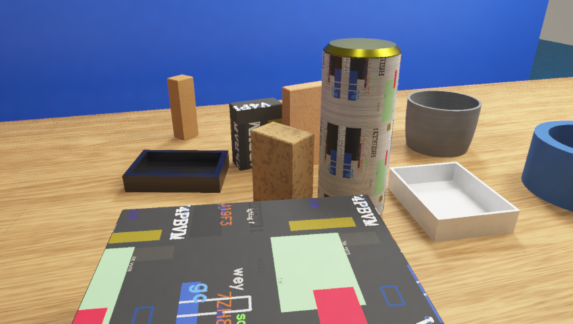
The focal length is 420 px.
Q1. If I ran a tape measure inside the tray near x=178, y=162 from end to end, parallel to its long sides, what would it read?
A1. 7.4 cm

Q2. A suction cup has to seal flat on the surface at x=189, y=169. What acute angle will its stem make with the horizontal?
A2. 90 degrees

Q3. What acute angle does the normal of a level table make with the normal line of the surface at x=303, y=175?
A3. 90 degrees

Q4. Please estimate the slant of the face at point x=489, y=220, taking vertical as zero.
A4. 0 degrees

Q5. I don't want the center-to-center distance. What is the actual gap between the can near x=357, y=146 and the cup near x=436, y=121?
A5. 11.5 cm

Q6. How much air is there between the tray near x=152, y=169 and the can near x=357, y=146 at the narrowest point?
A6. 8.7 cm

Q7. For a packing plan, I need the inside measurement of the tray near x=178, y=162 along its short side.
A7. 4.6 cm

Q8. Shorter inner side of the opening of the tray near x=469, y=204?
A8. 6.1 cm

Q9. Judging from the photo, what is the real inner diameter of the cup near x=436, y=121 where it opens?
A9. 7.0 cm

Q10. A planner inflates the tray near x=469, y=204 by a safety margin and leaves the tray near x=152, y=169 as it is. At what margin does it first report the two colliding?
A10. 15.0 cm

